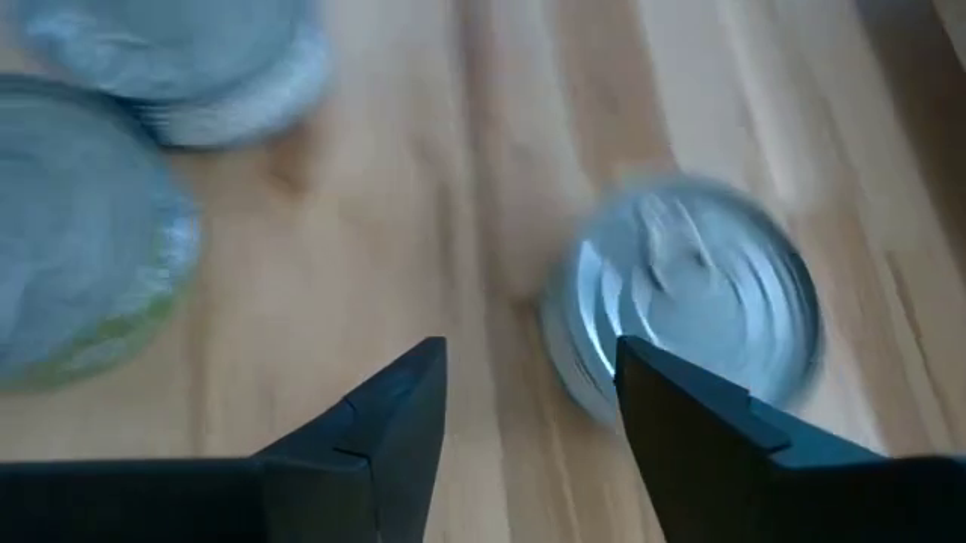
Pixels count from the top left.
1. How far must the end effector move forward until its tips are level with the silver-lidded tin seen at [682, 273]? Answer in a sentence.
The forward distance from the fingertips along the gripper's axis to the silver-lidded tin seen at [682, 273] is 4.8 cm.
2. What's the forward offset of the silver lid seen at [148, 50] from the fingertips along the tool axis? Answer in a sentence.
Moving straight along its axis, the tool tip reaches the level of the silver lid seen at [148, 50] after 6.5 cm.
3. For the wooden board seen at [390, 219], what's the left/right correction for the gripper? Answer in a sentence.
With respect to the gripper tips, the lateral displacement of the wooden board seen at [390, 219] is 4.7 cm to the left.
4. If the gripper moves 5.8 cm in the direction it points, is it still short of the silver tin seen at [98, 213], or not?
nope
5. After going 3 cm forward, am I still short of the wooden board seen at [390, 219]?
yep
6. If the gripper were to line up with the silver tin seen at [98, 213], would it shift left or right? Answer in a sentence.
To bring the tool in line with the silver tin seen at [98, 213], nudge it left.
